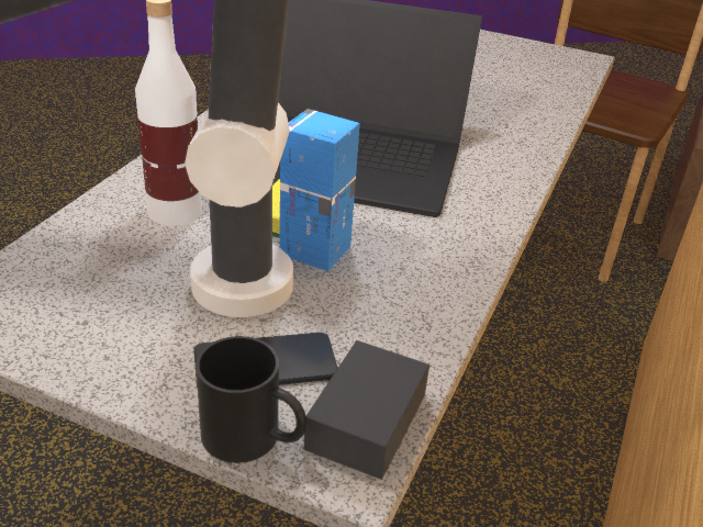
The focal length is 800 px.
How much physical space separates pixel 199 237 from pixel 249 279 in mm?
167

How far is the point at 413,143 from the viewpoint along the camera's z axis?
4.364ft

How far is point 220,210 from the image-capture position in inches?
35.58

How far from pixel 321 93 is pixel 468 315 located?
0.551 m

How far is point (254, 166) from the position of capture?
2.769 ft

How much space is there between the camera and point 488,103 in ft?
4.944

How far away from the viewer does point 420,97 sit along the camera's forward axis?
4.379 ft

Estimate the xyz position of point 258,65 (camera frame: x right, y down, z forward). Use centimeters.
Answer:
(-9.3, -19.8, 80.0)

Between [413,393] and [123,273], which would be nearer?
[413,393]

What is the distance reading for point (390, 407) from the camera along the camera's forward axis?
788 millimetres

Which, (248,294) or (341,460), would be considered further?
(248,294)

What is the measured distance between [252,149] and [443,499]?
1.066 metres

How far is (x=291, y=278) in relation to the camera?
0.983 meters

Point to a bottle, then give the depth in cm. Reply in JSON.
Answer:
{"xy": [166, 124], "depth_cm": 101.9}

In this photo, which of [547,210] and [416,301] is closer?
[416,301]

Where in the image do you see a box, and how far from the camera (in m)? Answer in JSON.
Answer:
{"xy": [317, 188], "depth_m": 0.981}

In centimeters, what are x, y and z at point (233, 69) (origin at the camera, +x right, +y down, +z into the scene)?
(-11.8, -19.3, 80.0)

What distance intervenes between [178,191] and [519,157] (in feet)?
1.901

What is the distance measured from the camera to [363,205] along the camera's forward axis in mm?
1183

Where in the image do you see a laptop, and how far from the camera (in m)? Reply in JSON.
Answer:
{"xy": [385, 90], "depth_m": 1.343}
